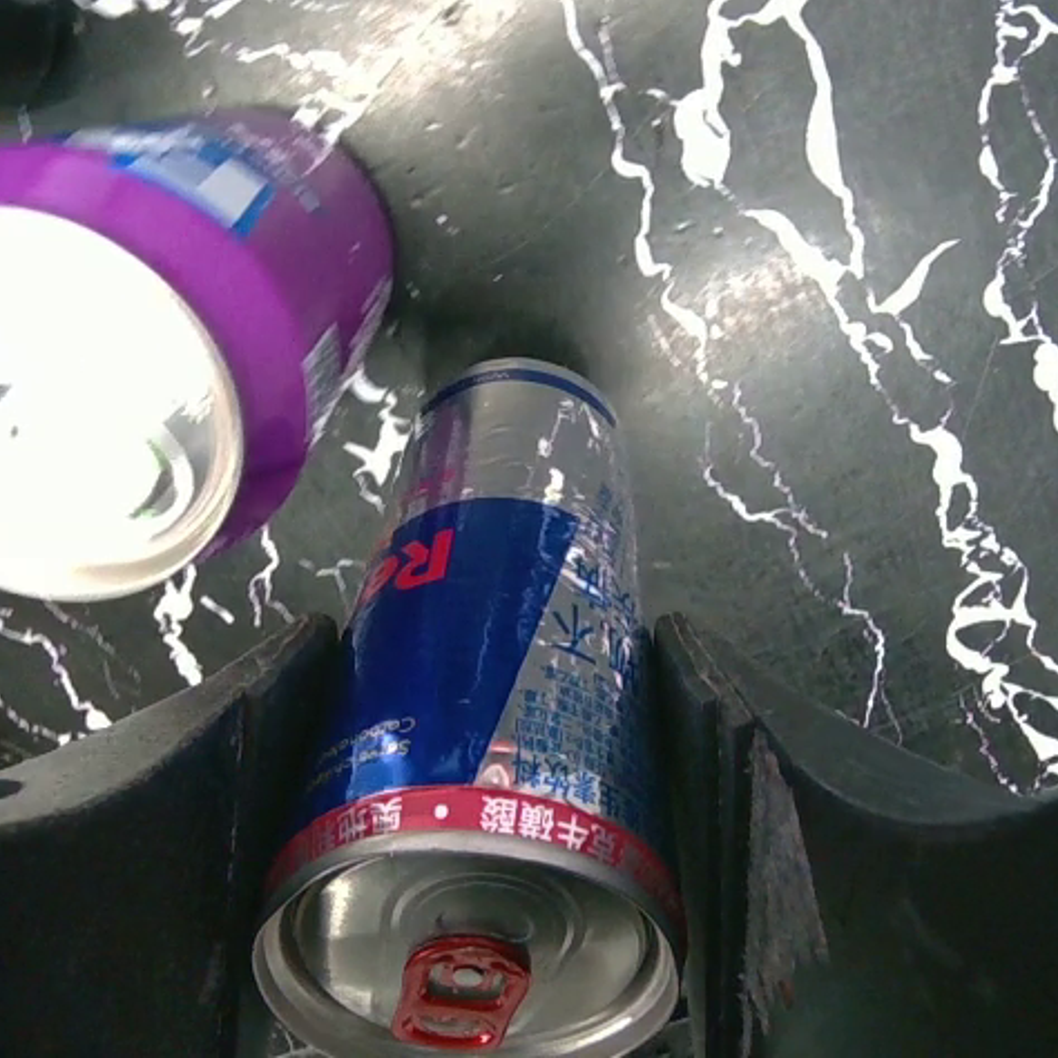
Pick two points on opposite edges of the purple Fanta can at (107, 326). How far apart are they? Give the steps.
Physical size ≈ 6.3 cm
Opposite edges: (79, 133), (146, 585)
Apparent size = √((146 - 79)² + (585 - 133)²) = 457 px
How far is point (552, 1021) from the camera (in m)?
0.114
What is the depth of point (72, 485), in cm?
12.0
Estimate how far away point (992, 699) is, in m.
0.279
